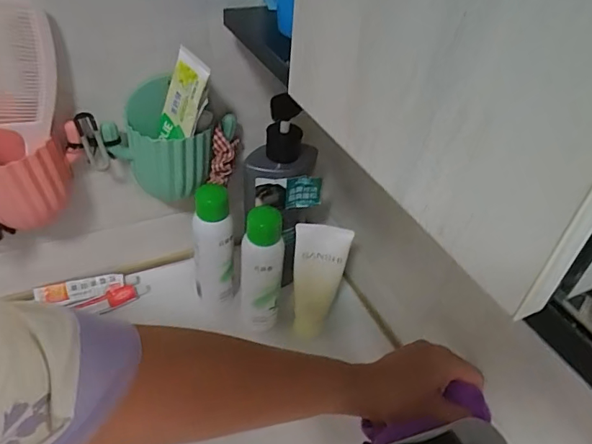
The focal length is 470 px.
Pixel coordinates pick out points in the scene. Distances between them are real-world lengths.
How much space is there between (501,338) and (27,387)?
1.222ft

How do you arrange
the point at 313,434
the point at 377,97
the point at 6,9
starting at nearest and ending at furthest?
the point at 377,97
the point at 6,9
the point at 313,434

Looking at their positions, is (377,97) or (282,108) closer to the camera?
(377,97)

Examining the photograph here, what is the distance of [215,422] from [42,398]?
121 mm

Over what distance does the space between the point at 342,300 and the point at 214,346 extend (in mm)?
255

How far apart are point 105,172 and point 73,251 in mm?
120

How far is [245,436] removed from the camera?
1.749 ft

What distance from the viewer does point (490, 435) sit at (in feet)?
1.059

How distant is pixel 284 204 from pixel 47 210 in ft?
0.778

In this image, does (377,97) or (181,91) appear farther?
(181,91)

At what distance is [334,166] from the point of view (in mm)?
561

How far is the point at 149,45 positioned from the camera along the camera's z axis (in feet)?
1.623

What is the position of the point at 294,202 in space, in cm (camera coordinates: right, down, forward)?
(-0.1, -2.2, 51.5)

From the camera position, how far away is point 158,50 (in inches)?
19.78

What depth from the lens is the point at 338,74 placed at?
0.240 m

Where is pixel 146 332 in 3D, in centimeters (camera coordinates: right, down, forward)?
(-9.9, 7.3, 31.2)

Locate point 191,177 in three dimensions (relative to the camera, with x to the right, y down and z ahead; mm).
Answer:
(-113, -48, 508)

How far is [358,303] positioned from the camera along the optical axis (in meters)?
0.561

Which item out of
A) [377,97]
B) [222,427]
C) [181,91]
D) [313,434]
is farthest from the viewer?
[313,434]

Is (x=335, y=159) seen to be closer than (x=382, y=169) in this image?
No

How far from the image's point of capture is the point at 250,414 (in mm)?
337

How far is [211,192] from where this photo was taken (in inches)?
19.14
